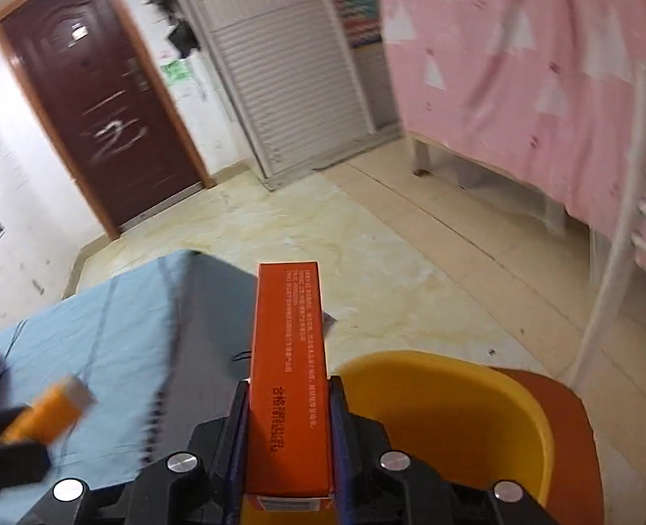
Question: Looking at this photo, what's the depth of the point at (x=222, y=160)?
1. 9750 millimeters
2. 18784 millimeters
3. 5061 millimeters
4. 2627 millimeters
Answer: 4.

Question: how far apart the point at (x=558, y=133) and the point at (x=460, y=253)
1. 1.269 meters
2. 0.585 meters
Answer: 2.

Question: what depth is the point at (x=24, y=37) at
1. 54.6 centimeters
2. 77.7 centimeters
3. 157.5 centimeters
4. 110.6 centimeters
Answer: 3.

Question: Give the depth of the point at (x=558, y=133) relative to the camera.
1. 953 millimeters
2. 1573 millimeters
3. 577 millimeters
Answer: 1.

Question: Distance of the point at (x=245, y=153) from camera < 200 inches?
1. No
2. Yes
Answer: 2.

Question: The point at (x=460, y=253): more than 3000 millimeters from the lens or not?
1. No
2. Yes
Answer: 1.

